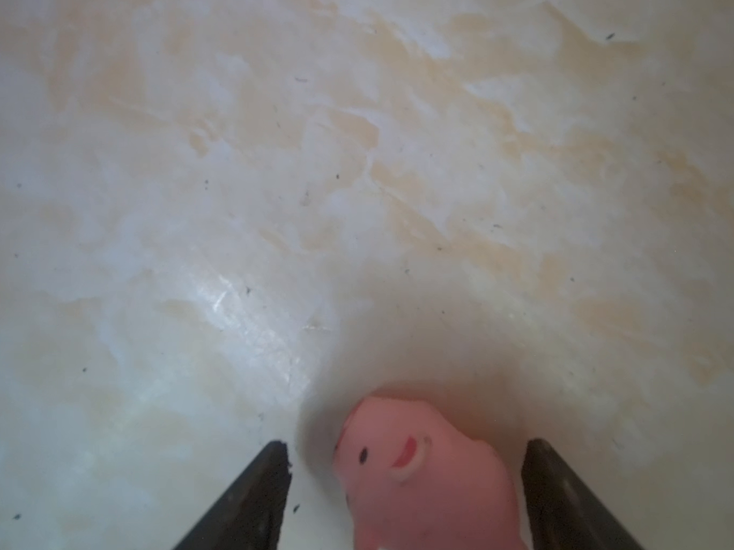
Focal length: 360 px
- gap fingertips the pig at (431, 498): 1.8 cm.
